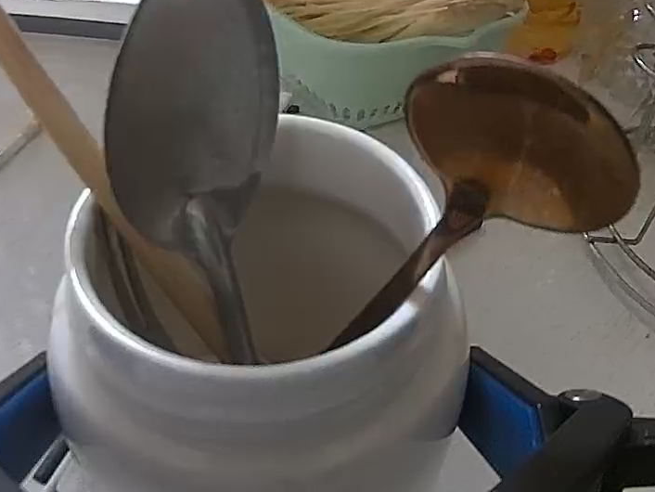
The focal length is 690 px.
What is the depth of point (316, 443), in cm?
9.0
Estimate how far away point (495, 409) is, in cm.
10.4
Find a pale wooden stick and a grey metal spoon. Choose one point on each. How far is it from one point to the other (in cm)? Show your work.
Pale wooden stick: pixel (47, 102), depth ≈ 10.4 cm
Grey metal spoon: pixel (191, 98), depth ≈ 9.8 cm
Offset in the image plane ≈ 2.4 cm
Depth offset = 10.4 - 9.8 = 0.6 cm
Distance = √(offset in the image plane² + depth offset²) = √(2.4² + 0.6²) = 2.5 cm
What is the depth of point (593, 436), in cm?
7.6
